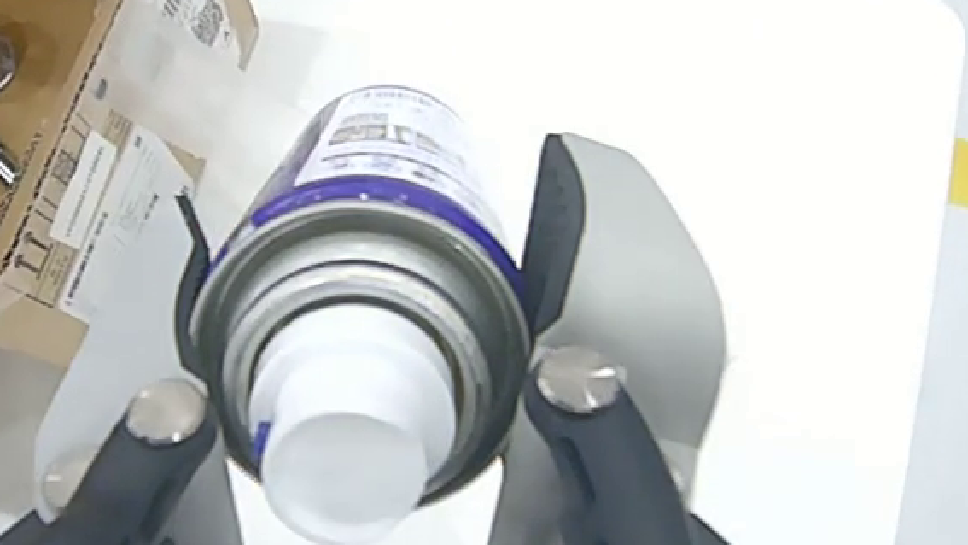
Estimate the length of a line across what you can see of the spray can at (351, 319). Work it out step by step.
True span ~ 3.8 cm
Edges: (205, 373), (511, 260)
Span in the image = sqrt((511 - 205)**2 + (373 - 260)**2) = 326 px
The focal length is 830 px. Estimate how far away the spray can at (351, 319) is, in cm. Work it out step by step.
Depth = focal length * true span / span in the image = 830 * 3.8 / 326 = 9.7 cm
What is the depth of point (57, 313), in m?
0.372
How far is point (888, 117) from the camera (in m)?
0.472
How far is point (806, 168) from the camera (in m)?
0.465
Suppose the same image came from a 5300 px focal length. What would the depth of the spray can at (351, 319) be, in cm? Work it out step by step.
Depth = focal length * true span / span in the image = 5300 * 3.8 / 326 = 61.8 cm
